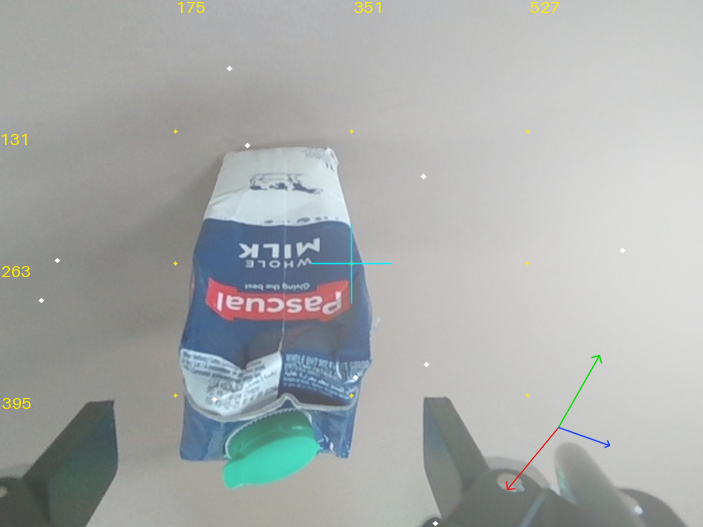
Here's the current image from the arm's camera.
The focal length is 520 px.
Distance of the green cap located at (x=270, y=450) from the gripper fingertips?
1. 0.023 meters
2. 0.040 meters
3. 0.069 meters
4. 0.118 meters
1
